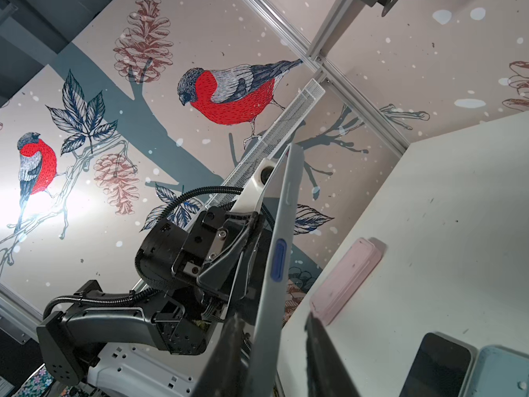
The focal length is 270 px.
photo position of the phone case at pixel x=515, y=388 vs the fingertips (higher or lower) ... lower
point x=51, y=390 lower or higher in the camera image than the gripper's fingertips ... lower
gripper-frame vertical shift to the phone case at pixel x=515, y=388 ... down by 21 centimetres
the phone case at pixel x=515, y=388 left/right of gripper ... right
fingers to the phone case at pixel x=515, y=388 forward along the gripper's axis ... 9 centimetres
